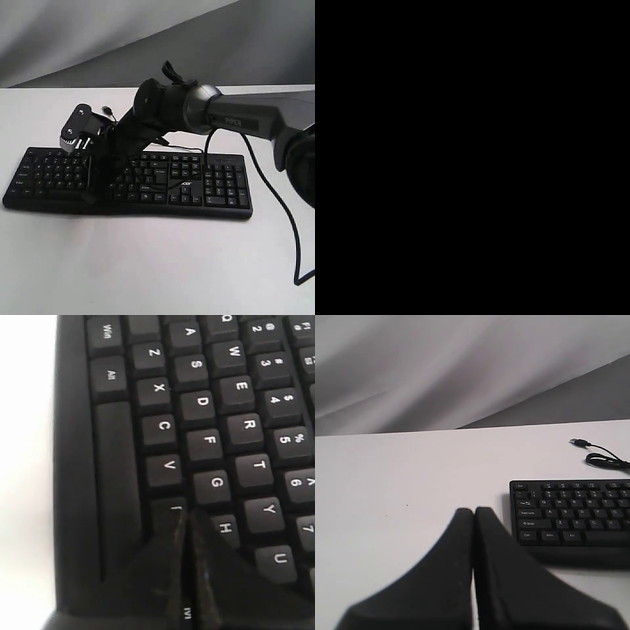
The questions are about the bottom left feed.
Operator: to get to the keyboard at (x=237, y=386), which way does the gripper go and how far on each axis
Robot: right: 2.4 centimetres, up: 5.2 centimetres, forward: 5.1 centimetres
